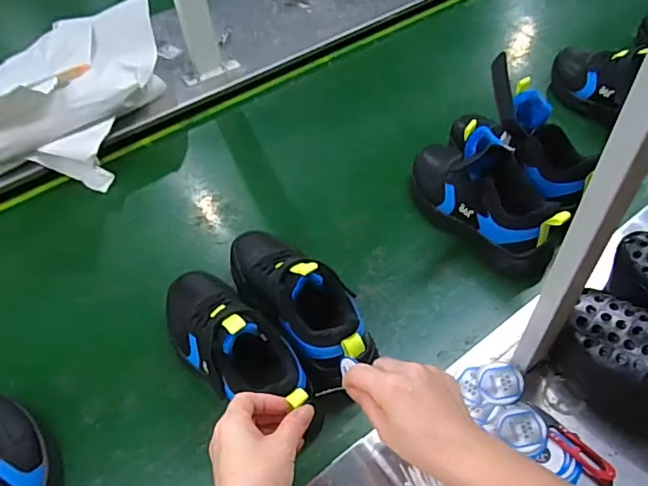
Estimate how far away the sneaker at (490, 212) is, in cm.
66.2
